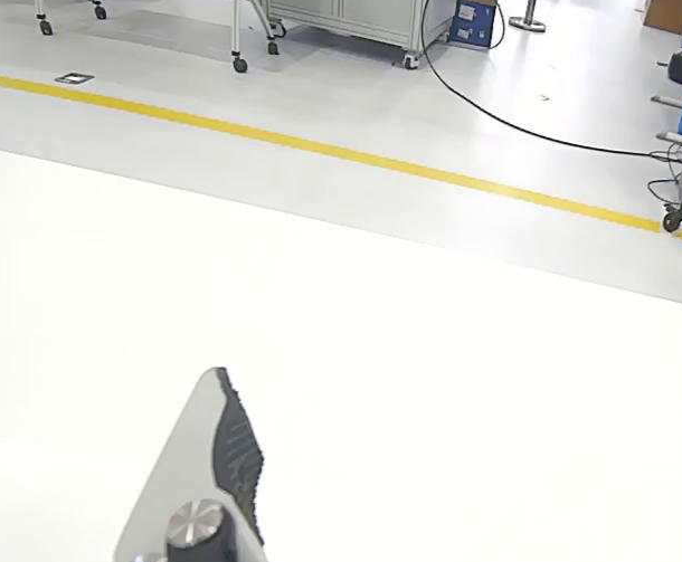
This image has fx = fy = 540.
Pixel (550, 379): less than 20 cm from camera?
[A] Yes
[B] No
B

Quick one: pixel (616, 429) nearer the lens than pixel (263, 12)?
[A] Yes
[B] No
A

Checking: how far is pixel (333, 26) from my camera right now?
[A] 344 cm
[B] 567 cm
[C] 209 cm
A

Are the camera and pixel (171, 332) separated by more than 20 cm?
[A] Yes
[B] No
A

